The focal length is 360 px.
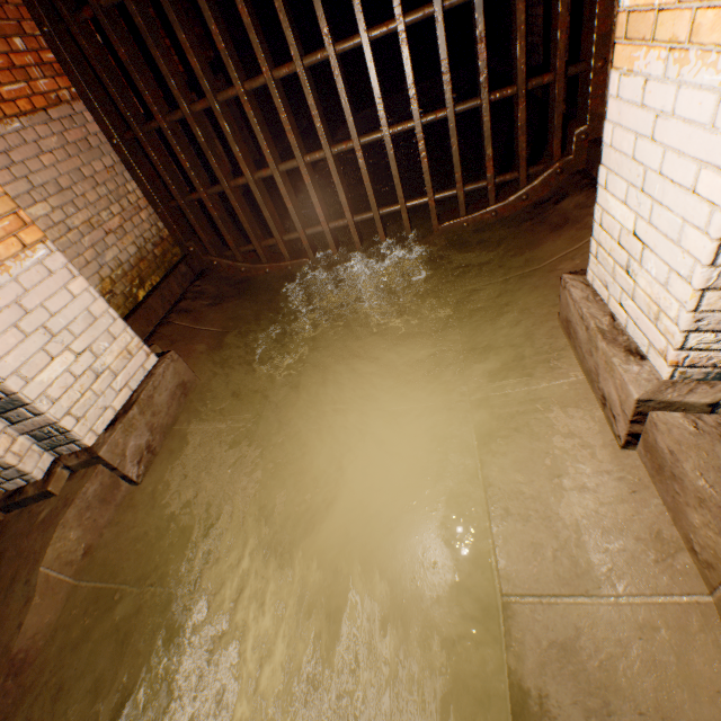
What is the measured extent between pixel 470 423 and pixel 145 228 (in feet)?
13.0

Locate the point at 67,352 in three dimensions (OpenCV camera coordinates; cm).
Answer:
(-191, -6, 235)

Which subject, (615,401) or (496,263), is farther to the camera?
(496,263)

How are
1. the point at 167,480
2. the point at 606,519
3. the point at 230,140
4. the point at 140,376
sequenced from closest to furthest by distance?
the point at 606,519 → the point at 167,480 → the point at 140,376 → the point at 230,140

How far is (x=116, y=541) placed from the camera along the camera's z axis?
2287 millimetres

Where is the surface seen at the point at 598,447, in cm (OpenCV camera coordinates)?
(119, 44, 181)

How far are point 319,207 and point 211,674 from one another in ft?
12.8

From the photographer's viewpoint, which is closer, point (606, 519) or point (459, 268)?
point (606, 519)

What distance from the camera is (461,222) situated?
3.89 meters

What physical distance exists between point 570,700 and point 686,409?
3.83ft

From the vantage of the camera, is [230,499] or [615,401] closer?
[615,401]

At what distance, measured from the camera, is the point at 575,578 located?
1.49 metres

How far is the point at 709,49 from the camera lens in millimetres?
1011

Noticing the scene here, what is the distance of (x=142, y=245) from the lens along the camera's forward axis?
154 inches

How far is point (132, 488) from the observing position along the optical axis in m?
2.56

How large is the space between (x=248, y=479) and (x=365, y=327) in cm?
170

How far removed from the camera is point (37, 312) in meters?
2.22

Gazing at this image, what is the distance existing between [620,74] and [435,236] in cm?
261

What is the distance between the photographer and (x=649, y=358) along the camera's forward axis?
5.31 ft

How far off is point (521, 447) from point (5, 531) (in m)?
3.10

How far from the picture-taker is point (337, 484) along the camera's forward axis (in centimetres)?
231

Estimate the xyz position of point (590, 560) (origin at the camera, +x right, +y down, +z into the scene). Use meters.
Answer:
(0.97, 0.84, 1.51)

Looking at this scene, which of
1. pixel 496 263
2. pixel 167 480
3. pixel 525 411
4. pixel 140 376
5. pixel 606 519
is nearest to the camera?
pixel 606 519
